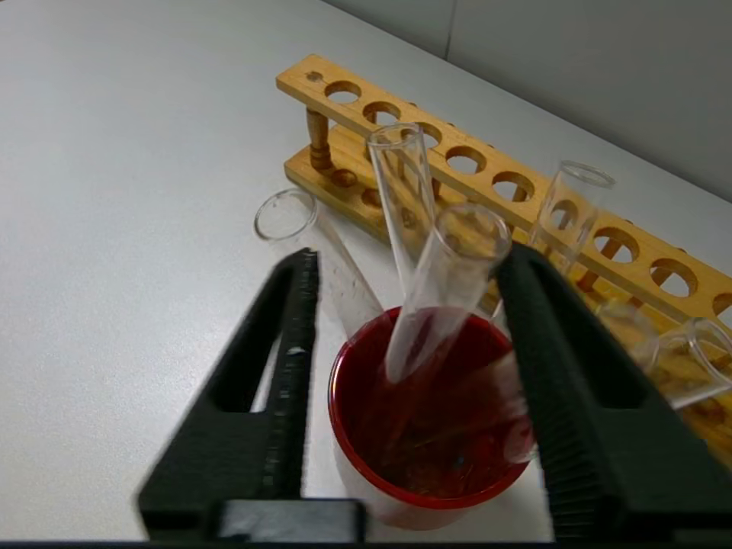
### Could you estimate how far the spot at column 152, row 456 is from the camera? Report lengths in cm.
Depth: 25.3 centimetres.

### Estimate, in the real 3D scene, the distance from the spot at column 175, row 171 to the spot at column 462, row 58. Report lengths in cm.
roughly 28.9 centimetres

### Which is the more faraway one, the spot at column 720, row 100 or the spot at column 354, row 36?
My answer is the spot at column 354, row 36.

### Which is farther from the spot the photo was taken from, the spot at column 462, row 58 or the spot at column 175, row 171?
I'd go with the spot at column 462, row 58.

